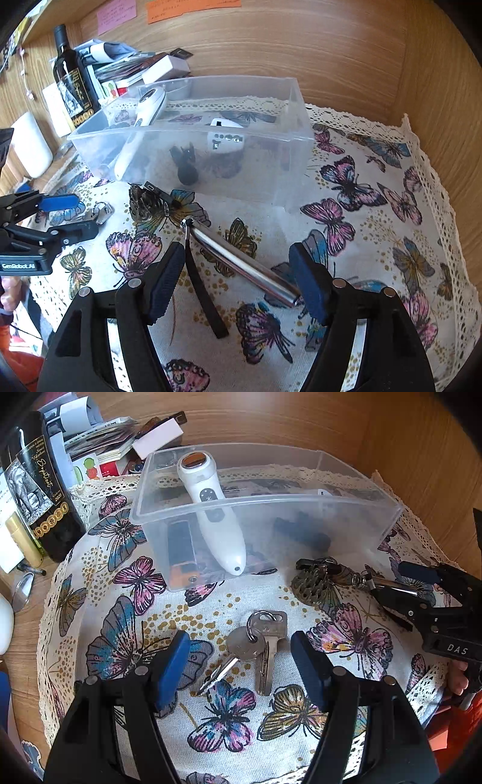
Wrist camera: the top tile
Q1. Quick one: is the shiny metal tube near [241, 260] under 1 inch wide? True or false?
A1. True

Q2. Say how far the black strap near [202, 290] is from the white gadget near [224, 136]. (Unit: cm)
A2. The black strap near [202, 290] and the white gadget near [224, 136] sit about 10.5 centimetres from each other.

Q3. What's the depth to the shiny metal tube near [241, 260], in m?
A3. Seen from the camera, the shiny metal tube near [241, 260] lies at a depth of 0.121 metres.

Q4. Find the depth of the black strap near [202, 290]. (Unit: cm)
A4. The camera sees the black strap near [202, 290] at a depth of 11.8 centimetres.

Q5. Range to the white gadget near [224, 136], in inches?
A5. Measured from the camera, the white gadget near [224, 136] is 4.5 inches away.

